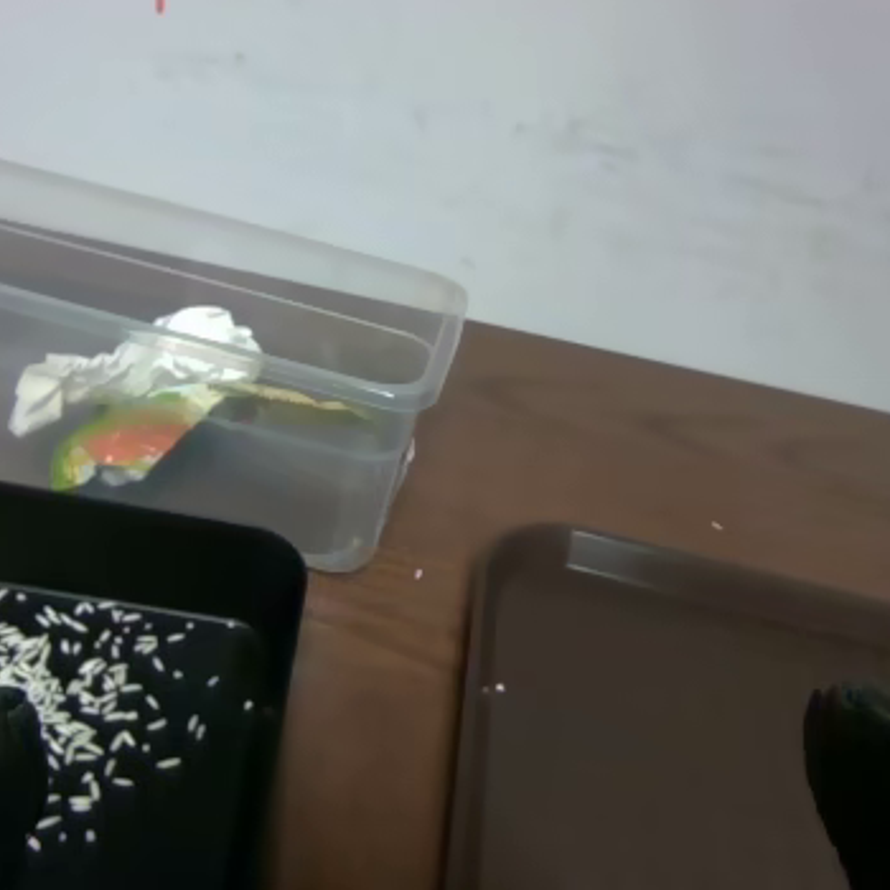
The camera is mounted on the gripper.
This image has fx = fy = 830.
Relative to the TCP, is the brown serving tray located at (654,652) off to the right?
Yep
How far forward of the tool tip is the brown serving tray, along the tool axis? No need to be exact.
~0.21m
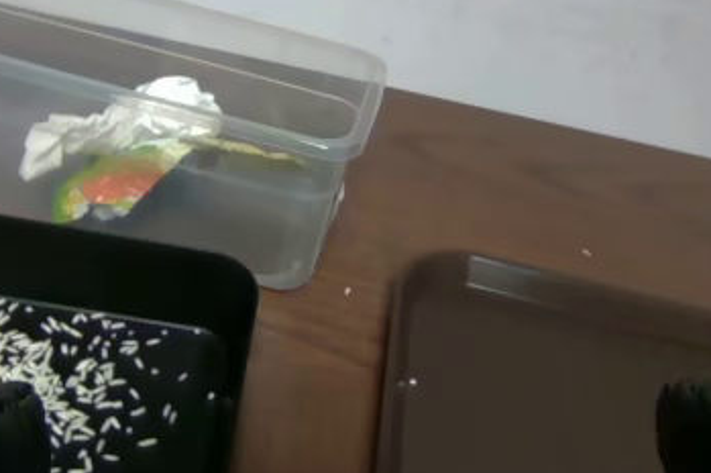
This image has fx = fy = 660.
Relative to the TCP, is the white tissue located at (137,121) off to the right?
Nope
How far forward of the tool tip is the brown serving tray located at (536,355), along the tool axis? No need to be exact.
~0.21m
